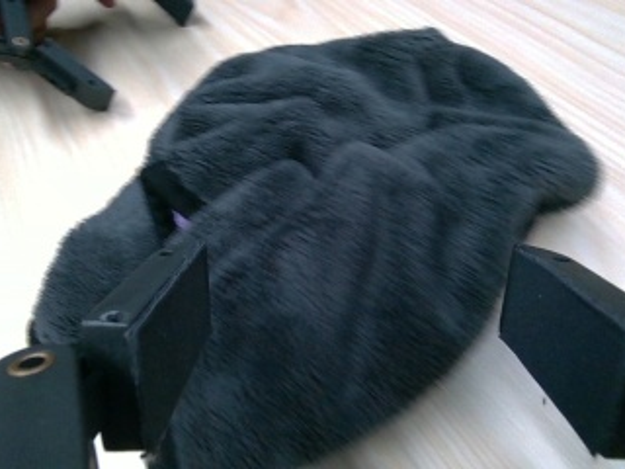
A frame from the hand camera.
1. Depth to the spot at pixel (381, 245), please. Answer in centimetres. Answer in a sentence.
The z-distance from the camera to the spot at pixel (381, 245) is 15.7cm.
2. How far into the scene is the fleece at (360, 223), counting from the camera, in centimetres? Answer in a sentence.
The depth of the fleece at (360, 223) is 15.8cm.
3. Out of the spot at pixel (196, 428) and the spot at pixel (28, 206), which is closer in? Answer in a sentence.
Comparing the spot at pixel (196, 428) with the spot at pixel (28, 206), the nearer to the camera is the spot at pixel (196, 428).
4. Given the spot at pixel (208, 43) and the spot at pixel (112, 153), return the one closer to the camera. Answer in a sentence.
Looking at the spot at pixel (208, 43) and the spot at pixel (112, 153), the camera sits closer to the spot at pixel (112, 153).
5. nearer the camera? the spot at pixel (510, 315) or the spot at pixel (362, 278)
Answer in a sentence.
The spot at pixel (510, 315) and the spot at pixel (362, 278) differ in depth, and the closer of them is the spot at pixel (510, 315).
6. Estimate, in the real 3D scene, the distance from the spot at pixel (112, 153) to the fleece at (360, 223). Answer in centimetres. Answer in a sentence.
Measured in 3D, the distance from the spot at pixel (112, 153) to the fleece at (360, 223) is 15.1cm.
